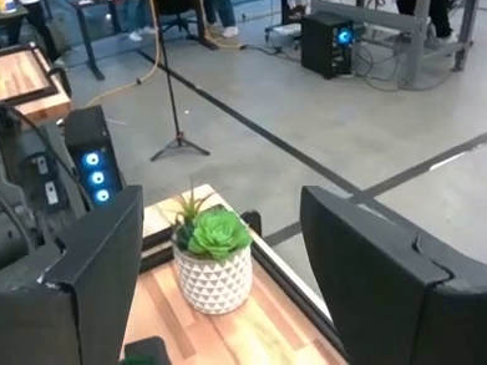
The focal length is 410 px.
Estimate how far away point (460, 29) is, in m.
3.380
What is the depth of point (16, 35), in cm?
318.8
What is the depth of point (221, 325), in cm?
67.8
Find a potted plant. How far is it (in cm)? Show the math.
Location: (212, 239)
Opposite edges: (173, 252), (249, 249)
Size in pixels = sqrt((249 - 173)^2 + (252 - 249)^2) = 76 px
Physical size: about 12.5 cm
Depth = focal length * physical size / size in pixels = 410 * 12.5 / 76 = 67.4 cm
